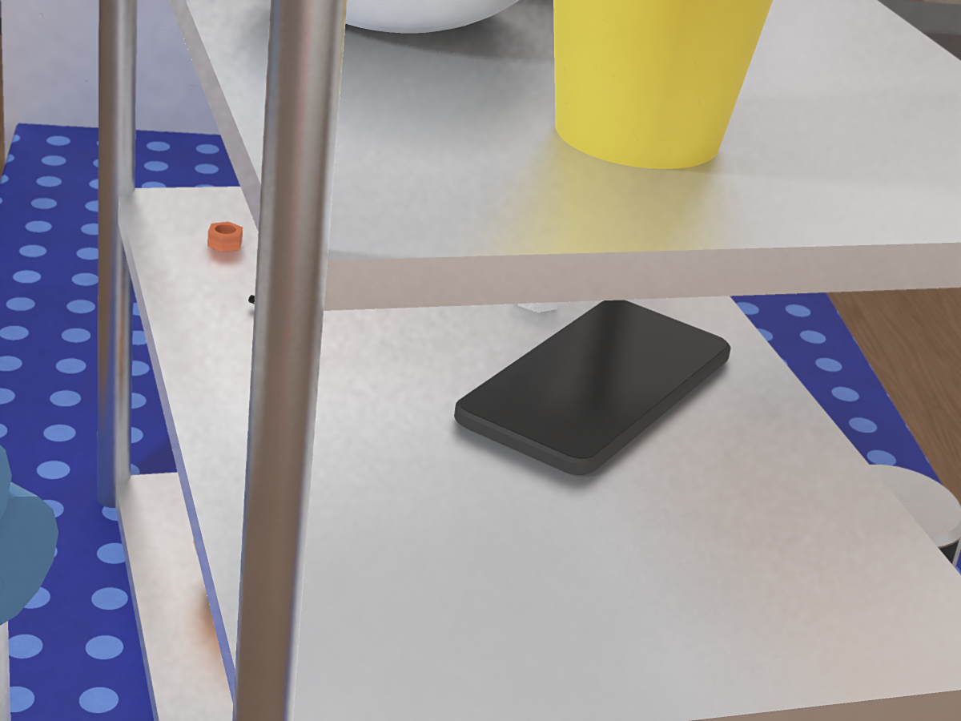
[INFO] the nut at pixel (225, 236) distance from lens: 87.0 cm
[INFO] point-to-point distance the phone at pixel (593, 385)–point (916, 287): 26.2 cm
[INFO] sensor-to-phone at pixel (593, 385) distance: 78.2 cm
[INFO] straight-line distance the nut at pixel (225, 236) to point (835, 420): 50.1 cm
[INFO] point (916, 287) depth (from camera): 53.6 cm
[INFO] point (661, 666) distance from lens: 62.9 cm
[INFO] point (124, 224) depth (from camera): 89.2 cm
